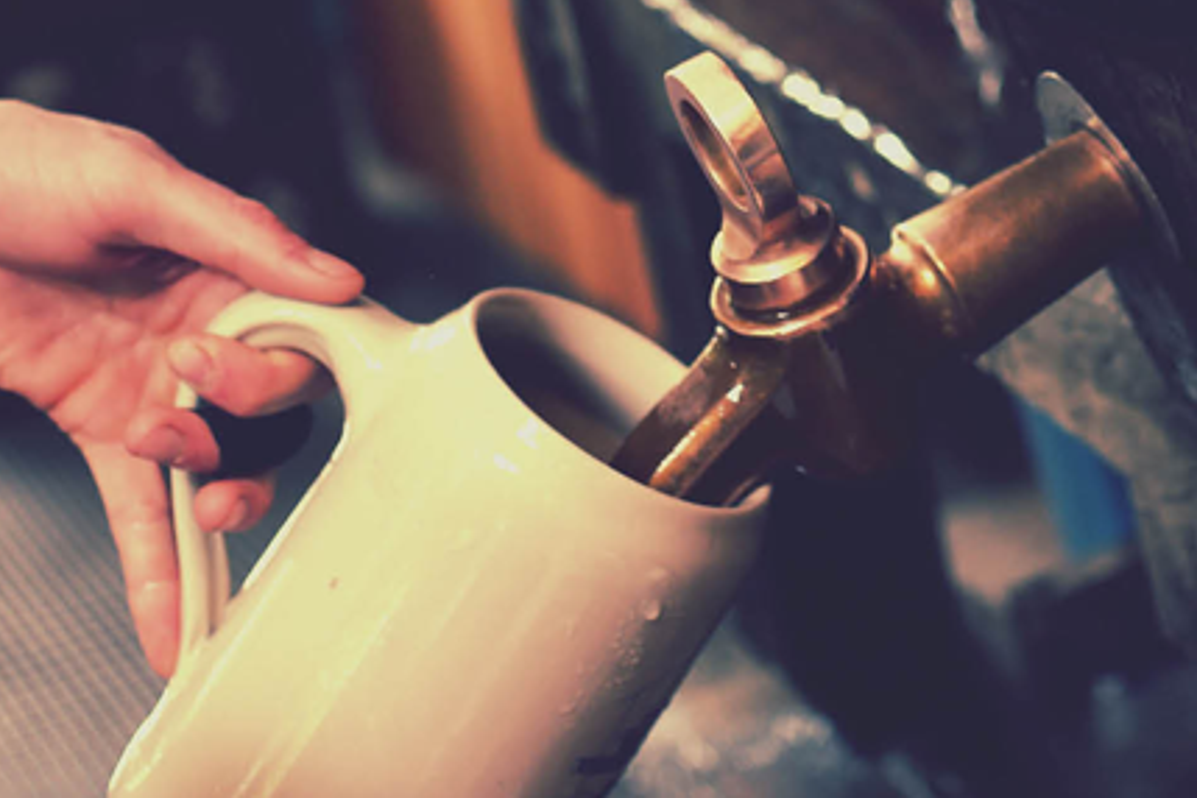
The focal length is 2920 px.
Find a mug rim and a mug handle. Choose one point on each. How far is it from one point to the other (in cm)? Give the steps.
Mug rim: pixel (587, 366), depth ≈ 72.7 cm
Mug handle: pixel (322, 341), depth ≈ 70.0 cm
Difference in the image plane ≈ 6.0 cm
Depth difference = 72.7 - 70.0 = 2.7 cm
Total distance = √(difference in the image plane² + depth difference²) = √(6.0² + 2.7²) = 6.6 cm
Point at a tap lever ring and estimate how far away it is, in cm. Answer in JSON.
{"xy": [757, 199], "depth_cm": 64.3}
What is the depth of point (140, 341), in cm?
86.2
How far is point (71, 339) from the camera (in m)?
0.862
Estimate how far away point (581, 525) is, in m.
0.640
